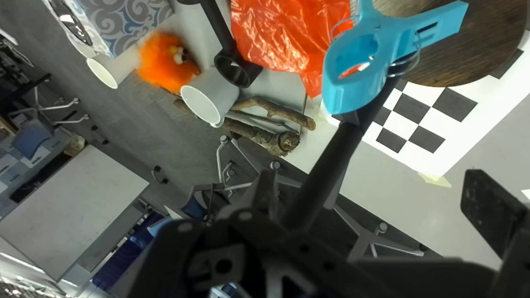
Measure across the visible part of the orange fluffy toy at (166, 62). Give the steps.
Physical span ≈ 9.3 cm
Opposite edges: (148, 81), (183, 46)
Span in the image = sqrt((183 - 148)^2 + (81 - 46)^2) = 49 px
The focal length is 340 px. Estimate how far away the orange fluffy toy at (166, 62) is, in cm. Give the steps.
Depth = focal length * physical span / span in the image = 340 * 9.3 / 49 = 64.5 cm
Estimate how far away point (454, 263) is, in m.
0.10
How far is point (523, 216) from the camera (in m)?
0.12
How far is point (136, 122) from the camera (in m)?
4.00
